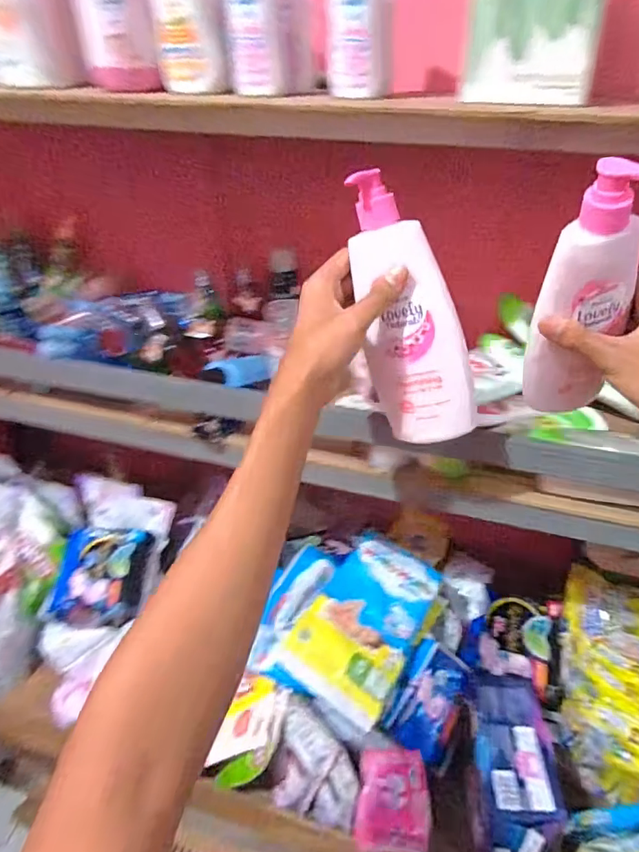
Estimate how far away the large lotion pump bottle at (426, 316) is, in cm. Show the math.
Edge pixels: (377, 169), (430, 444)
Actual size ≈ 23.4 cm
Size in the image = √((430 - 377)² + (444 - 169)²) = 280 px
Focal length ≈ 500 px
Depth = focal length · actual size / size in the image = 500 · 23.4 / 280 = 41.8 cm
